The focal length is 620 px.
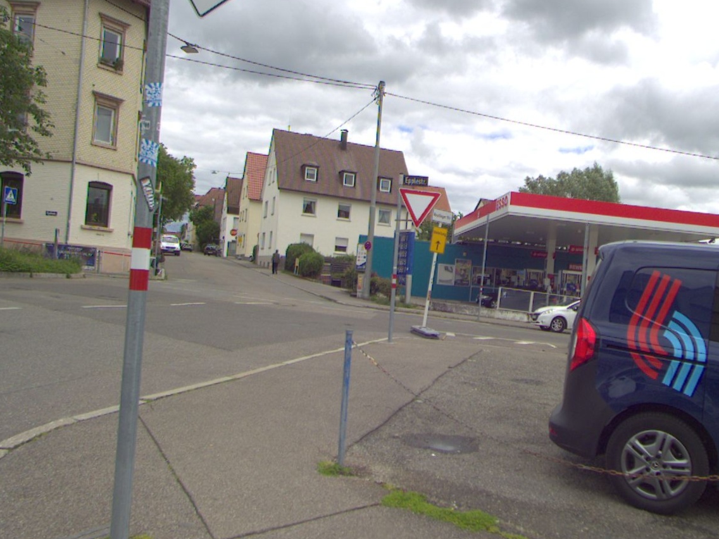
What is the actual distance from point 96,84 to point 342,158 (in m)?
31.1

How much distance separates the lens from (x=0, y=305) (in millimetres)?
11372

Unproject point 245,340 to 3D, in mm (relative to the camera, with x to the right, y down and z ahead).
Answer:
(-1853, 1143, 10628)

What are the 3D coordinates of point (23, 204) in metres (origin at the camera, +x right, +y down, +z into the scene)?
(-14.04, -2.65, 28.43)

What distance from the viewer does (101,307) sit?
13.0 meters

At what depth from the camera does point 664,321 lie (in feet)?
13.1

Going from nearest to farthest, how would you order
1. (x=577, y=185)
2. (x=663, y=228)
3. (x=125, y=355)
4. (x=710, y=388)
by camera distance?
(x=710, y=388)
(x=125, y=355)
(x=663, y=228)
(x=577, y=185)

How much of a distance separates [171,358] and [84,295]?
855 cm

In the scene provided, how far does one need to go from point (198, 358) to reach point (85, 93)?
77.3 feet

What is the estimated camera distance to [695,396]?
12.4ft

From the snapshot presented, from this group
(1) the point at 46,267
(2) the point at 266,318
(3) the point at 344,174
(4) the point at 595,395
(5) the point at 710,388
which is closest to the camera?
(5) the point at 710,388

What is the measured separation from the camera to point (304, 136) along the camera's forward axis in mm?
58456

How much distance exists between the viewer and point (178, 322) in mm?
12081

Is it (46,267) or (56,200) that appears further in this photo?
(56,200)

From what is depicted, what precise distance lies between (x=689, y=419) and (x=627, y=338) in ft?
2.27

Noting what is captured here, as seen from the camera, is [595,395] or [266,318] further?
[266,318]

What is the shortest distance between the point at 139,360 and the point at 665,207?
26696 mm

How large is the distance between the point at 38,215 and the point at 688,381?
95.7 ft

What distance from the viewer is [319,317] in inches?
656

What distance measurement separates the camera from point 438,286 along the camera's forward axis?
4258cm

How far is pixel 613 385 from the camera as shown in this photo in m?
4.02

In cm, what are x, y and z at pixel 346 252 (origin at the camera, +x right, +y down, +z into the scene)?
(-99, -141, 5543)

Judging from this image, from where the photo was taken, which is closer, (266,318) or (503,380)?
(503,380)
